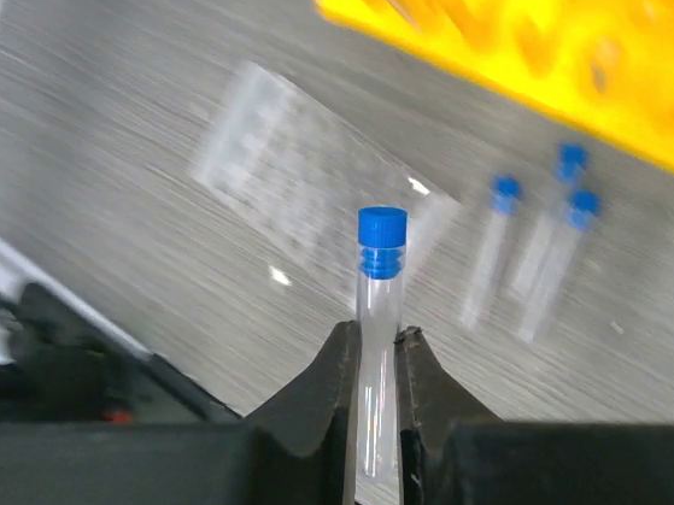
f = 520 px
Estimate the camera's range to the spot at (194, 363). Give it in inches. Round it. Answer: approximately 15 in
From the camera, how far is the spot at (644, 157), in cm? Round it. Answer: approximately 23 cm
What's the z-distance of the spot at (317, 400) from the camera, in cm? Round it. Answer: approximately 9 cm
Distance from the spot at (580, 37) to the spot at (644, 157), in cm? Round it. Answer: approximately 6 cm
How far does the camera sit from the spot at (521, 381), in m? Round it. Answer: approximately 0.27 m
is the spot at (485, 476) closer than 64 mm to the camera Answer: yep
